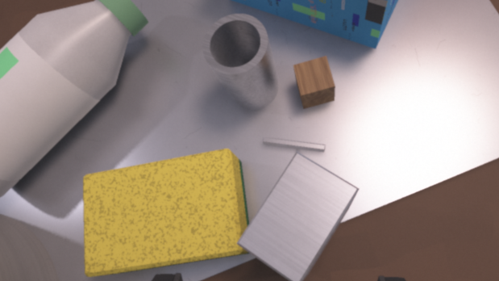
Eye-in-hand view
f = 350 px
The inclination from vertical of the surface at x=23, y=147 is 10 deg.
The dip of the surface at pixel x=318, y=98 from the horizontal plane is 90 deg.
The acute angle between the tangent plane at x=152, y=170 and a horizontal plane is 0 deg.
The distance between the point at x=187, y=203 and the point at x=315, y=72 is 4.0 in.
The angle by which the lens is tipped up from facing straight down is 22 deg.
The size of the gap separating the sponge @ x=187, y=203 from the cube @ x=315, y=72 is 2.0 in.
